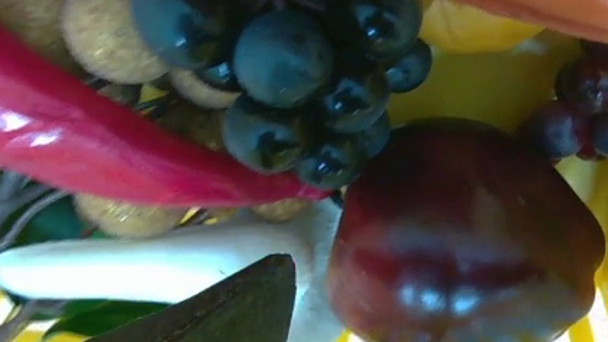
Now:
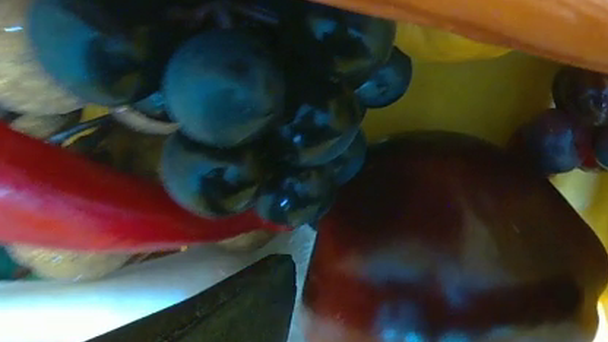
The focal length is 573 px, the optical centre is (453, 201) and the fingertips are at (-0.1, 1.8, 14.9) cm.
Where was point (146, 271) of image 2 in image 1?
[195, 234]
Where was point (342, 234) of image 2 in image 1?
[367, 204]
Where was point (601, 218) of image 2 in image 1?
[599, 206]
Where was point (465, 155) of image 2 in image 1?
[477, 136]
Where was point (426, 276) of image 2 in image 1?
[442, 239]
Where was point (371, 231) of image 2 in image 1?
[394, 199]
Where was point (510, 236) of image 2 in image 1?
[517, 207]
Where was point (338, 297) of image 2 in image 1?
[362, 261]
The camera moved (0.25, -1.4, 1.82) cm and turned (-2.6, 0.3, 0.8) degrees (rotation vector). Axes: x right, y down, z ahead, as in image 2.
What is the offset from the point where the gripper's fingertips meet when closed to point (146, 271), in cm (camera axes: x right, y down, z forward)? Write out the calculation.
Same point in image 1: (195, 234)
Lens distortion: small
Without the rotation = (195, 234) rotated by (2.6, -0.3, -0.8) degrees = (192, 212)
Parallax in y = 212 - 271 = -59 px
Pixels from centre = 212 - 201 = 11 px
Depth = (focal length * move down - pixels from centre * move ahead) / parallax = (573 * (-1.4) - 11 * 1.82) / (-59) = (-802.2 - 20.02) / (-59) = -822.22 / (-59) = 13.9 cm
Right of the camera = (x - centre x) * depth / focal length = (146 - 453) * 13.9 / 573 = -7.4 cm
Down from the camera = (y - centre y) * depth / focal length = (271 - 201) * 13.9 / 573 = 1.7 cm
Offset = (right, down, depth) - fingertips = (-7.4, 1.7, 13.9) - (-0.1, 1.8, 14.9) = (-7.3, -0.1, -1.0) cm
If I closed now, would that point be between the fingertips? no
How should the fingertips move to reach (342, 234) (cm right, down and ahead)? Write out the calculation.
Same point in image 1: (367, 204)
Lens distortion: small
Without the rotation = (367, 204) rotated by (2.6, -0.3, -0.8) degrees = (364, 179)
Parallax in y = 179 - 234 = -55 px
Pixels from centre = 179 - 201 = -22 px
Depth = (focal length * move down - pixels from centre * move ahead) / parallax = (573 * (-1.4) - (-22) * 1.82) / (-55) = (-802.2 - (-40.04)) / (-55) = -762.16 / (-55) = 13.9 cm
Right of the camera = (x - centre x) * depth / focal length = (342 - 453) * 13.9 / 573 = -2.7 cm
Down from the camera = (y - centre y) * depth / focal length = (234 - 201) * 13.9 / 573 = 0.8 cm
Offset = (right, down, depth) - fingertips = (-2.7, 0.8, 13.9) - (-0.1, 1.8, 14.9) = (-2.6, -1.0, -1.0) cm
If I closed now, would that point be between the fingertips? maybe
